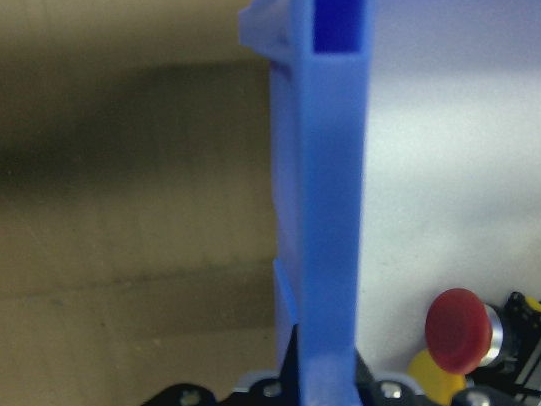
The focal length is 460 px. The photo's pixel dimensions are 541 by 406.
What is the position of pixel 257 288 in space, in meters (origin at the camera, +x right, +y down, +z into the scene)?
(-0.009, 0.060, 0.324)

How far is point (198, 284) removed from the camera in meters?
0.319

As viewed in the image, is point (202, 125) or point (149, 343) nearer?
point (202, 125)

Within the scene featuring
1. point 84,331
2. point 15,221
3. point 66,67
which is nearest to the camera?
point 66,67

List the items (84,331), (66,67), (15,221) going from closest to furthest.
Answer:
(66,67)
(15,221)
(84,331)

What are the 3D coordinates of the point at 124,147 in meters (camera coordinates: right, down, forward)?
(-0.089, -0.034, 0.284)

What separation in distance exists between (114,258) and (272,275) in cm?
10.6

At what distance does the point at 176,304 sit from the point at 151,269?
0.031 meters

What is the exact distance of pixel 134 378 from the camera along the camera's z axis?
336mm

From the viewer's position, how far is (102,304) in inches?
12.38

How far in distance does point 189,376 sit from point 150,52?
227mm

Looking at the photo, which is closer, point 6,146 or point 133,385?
point 6,146

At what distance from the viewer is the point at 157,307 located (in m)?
0.321

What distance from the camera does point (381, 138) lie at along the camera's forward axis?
28.3 cm

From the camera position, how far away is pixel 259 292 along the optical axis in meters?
0.325

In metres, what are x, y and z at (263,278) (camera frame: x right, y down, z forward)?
(-0.005, 0.053, 0.322)

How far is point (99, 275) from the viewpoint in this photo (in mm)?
308

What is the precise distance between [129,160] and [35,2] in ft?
0.324

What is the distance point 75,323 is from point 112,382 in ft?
0.178

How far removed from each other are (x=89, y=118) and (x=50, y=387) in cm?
19.5

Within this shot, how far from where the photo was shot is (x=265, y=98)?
28.3 centimetres

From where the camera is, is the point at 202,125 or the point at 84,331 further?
the point at 84,331

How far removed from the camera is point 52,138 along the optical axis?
0.277 metres
